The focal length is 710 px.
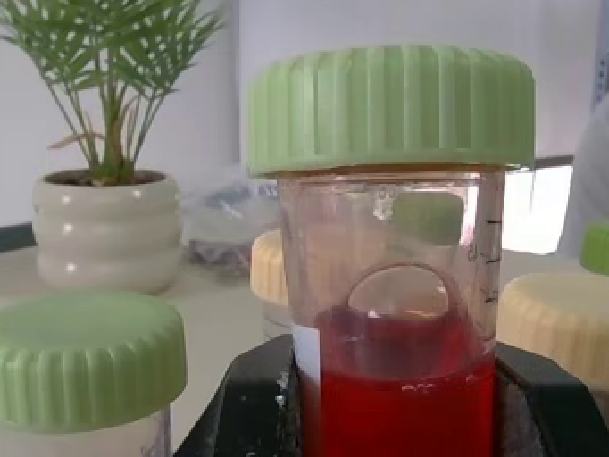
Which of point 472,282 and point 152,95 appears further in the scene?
point 152,95

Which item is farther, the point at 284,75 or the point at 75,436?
the point at 75,436

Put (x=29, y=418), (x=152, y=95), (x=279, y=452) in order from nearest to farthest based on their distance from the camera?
(x=279, y=452) → (x=29, y=418) → (x=152, y=95)

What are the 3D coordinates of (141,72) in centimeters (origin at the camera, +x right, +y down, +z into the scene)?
(-10.7, -10.2, 47.8)

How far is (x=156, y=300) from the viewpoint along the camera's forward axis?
0.129 metres

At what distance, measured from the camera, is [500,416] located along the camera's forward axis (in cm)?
8.3

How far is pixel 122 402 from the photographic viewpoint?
0.352ft

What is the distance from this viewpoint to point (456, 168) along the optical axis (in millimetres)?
76

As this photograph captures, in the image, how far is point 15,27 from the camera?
439mm

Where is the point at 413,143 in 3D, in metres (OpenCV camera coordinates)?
(0.011, -0.008, 0.072)

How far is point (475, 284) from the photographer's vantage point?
0.081 meters

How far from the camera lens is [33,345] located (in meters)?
0.107

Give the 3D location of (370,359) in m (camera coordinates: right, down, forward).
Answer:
(0.008, 0.015, 0.079)

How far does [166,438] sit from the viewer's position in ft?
0.396

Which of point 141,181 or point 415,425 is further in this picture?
point 141,181

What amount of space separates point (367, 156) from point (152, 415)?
0.063m

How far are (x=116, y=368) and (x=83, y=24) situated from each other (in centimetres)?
37.3

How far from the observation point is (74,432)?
0.107 metres

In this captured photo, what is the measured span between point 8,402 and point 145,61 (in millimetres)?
394

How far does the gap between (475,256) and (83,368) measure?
0.200 feet

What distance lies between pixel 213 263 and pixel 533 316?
44.9 centimetres

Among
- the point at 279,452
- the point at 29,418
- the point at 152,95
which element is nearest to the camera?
the point at 279,452

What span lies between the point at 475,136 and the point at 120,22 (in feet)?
1.345
